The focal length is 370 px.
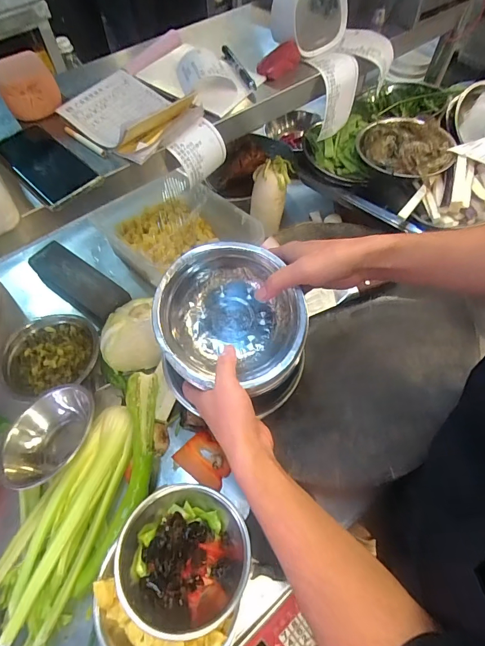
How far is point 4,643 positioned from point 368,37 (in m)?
1.03

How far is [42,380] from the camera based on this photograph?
2.061ft

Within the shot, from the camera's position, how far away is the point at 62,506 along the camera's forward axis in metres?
0.50

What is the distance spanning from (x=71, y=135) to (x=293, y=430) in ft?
1.66

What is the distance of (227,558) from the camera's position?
0.46 meters

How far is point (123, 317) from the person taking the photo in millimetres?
608

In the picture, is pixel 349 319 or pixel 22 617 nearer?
pixel 22 617

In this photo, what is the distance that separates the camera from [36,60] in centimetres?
51.4

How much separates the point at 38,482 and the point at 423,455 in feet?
1.67

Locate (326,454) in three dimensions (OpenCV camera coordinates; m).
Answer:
(0.113, 0.177, 0.510)

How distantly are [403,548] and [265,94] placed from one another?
0.68 metres

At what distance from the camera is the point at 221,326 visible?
46.6cm

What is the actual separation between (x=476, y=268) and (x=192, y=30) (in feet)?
2.24

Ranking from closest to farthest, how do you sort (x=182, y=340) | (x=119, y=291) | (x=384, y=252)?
(x=384, y=252) < (x=182, y=340) < (x=119, y=291)

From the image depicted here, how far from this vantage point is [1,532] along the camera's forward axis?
0.54 metres

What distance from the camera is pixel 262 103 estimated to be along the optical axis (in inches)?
22.75

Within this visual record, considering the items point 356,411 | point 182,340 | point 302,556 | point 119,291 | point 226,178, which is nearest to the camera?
point 302,556

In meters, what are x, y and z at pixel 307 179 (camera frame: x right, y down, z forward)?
(0.135, -0.300, 0.780)

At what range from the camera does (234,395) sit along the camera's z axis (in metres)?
0.38

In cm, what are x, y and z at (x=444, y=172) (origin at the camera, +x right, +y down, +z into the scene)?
(34.7, -26.0, 65.0)

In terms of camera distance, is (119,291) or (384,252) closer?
(384,252)

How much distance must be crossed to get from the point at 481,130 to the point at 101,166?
74.5 cm

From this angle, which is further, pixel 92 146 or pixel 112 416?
pixel 112 416
